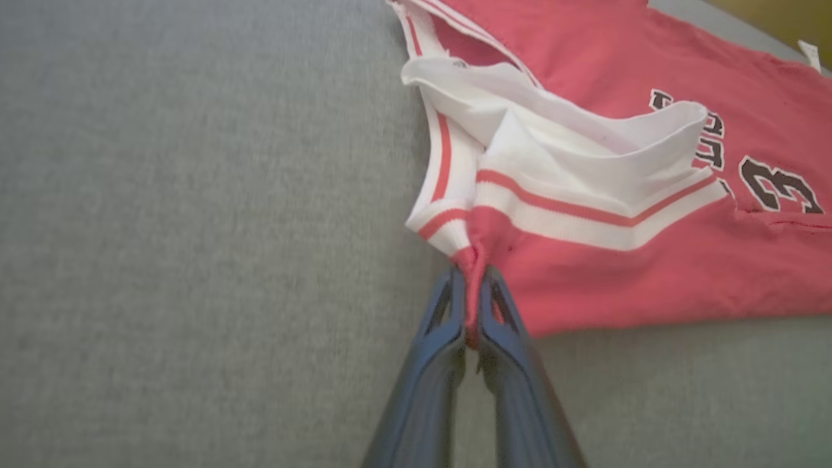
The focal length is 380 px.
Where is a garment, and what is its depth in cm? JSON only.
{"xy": [621, 241], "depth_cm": 14.9}
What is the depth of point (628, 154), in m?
0.151
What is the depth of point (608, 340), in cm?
16.6
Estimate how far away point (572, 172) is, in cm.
14.5
